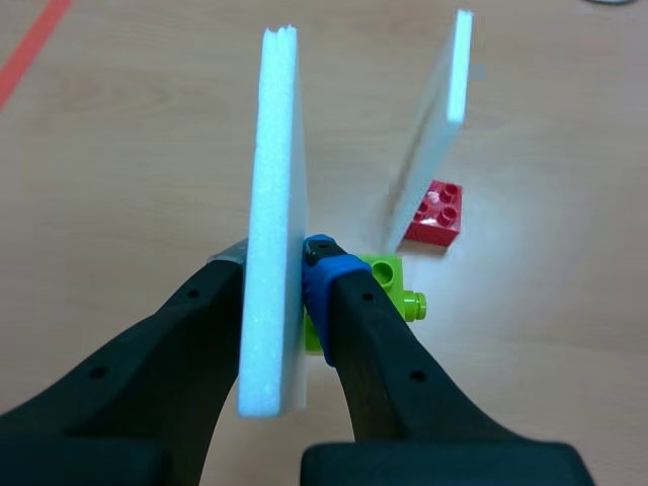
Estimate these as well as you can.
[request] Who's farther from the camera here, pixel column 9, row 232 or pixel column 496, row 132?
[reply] pixel column 496, row 132
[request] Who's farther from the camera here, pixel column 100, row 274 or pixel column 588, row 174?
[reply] pixel column 588, row 174
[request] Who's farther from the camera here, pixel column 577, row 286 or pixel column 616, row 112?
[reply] pixel column 616, row 112
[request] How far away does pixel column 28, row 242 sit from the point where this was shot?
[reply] 238 mm
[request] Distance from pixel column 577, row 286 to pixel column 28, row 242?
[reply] 335 mm
